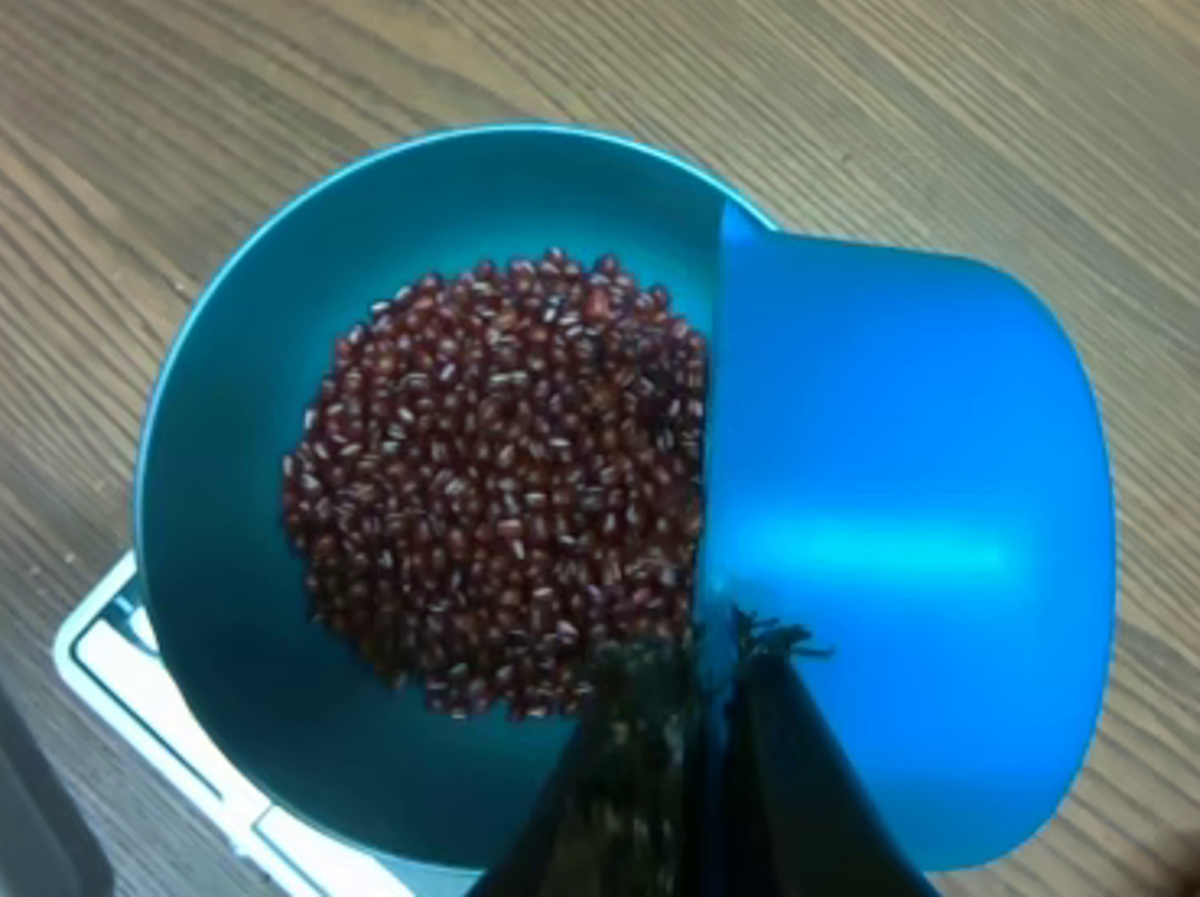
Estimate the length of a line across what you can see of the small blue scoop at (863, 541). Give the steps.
True size ≈ 4.0 cm
Endpoints: (712, 532), (1114, 557)
Size in the image = √((1114 - 712)² + (557 - 532)²) = 403 px
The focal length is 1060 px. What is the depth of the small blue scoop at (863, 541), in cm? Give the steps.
Distance = focal length × true size / size in the image = 1060 × 4.0 / 403 = 10.5 cm
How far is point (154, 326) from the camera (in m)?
0.331
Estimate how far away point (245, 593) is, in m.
0.258
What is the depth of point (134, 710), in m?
0.301
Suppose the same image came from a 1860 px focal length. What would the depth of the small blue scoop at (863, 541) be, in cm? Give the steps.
Distance = focal length × true size / size in the image = 1860 × 4.0 / 403 = 18.5 cm
